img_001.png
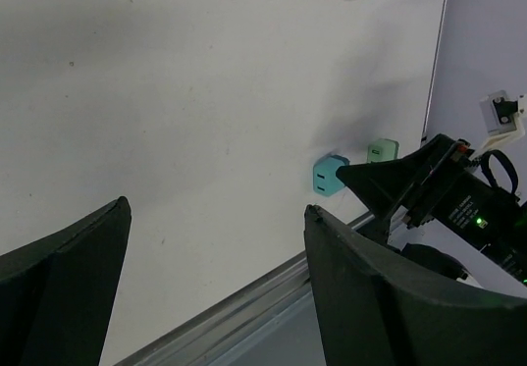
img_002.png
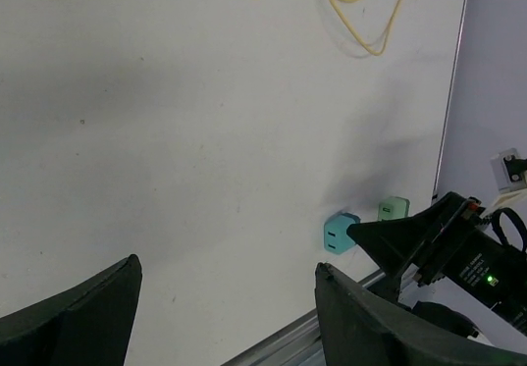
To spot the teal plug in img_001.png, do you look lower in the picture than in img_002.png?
No

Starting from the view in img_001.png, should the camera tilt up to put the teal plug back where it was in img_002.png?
Yes

